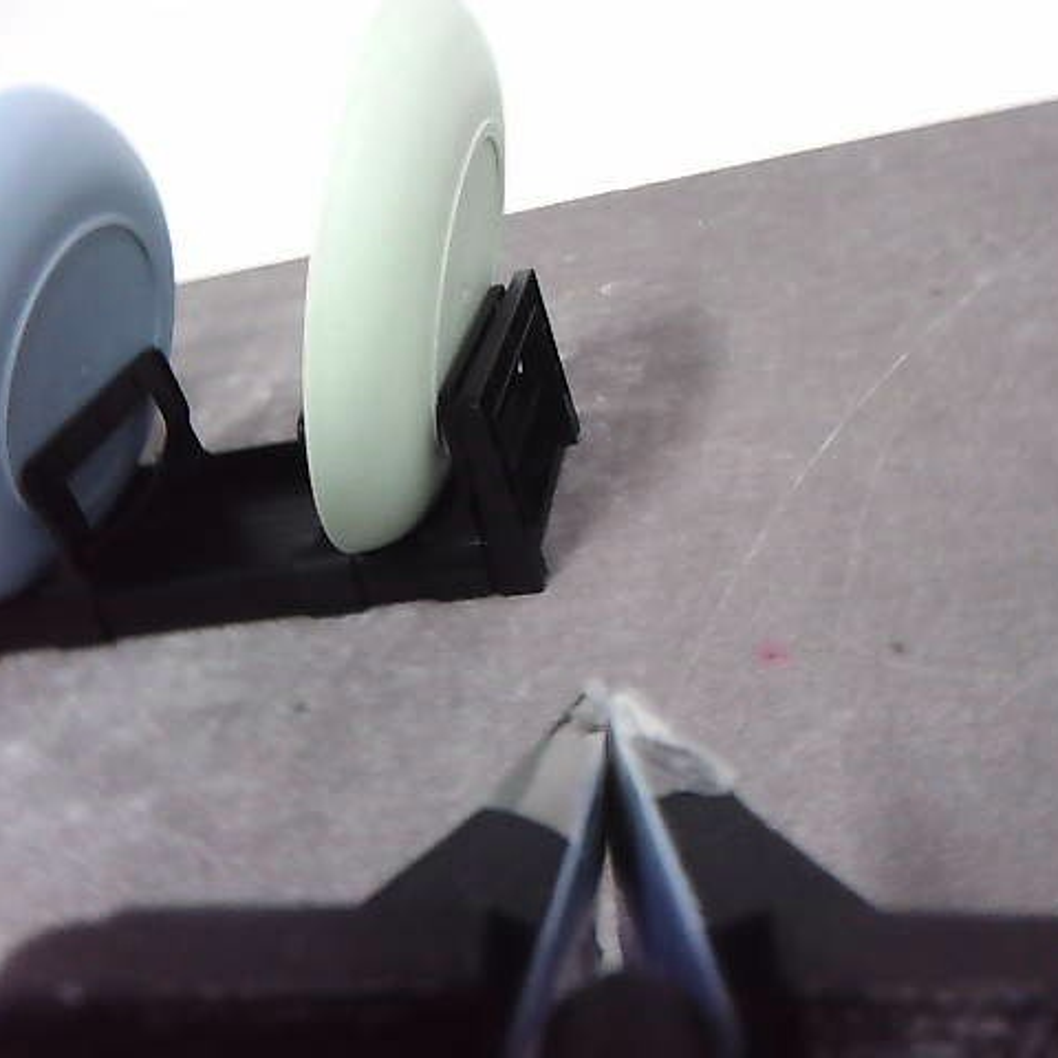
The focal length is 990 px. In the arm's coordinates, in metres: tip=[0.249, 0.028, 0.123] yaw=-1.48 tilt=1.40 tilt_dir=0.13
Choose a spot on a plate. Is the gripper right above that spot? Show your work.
Plate: pixel (31, 247)
Where the gripper would land: below the image
Gap right in the image ~ -0.188 m
Gap up in the image ~ 0.232 m
Image right, in the arm's axes = (cos(yaw), sin(yaw)) = (cos(-1.48), sin(-1.48)) = (0.091, -0.996)
Image up, in the arm's axes = (-sin(yaw), cos(yaw)) = (0.996, 0.091)
Move = gap right * image right + gap up * image up = -0.188 * (0.091, -0.996) + 0.232 * (0.996, 0.091) = (0.214, 0.208) m
New position = tip + move = (0.249, 0.028) + (0.214, 0.208) = (0.463, 0.236) m
Length of the move = sqrt(0.214**2 + 0.208**2) = 0.298 m
Lined up (within 0.02 m)? 0.298 >= 0.02, so no
